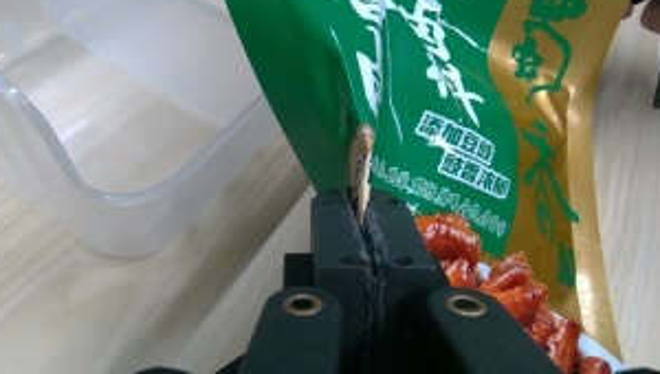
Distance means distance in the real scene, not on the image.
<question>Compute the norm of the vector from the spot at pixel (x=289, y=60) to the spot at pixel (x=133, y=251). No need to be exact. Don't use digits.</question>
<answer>Ten centimetres.</answer>
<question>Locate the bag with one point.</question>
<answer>(x=441, y=56)</answer>
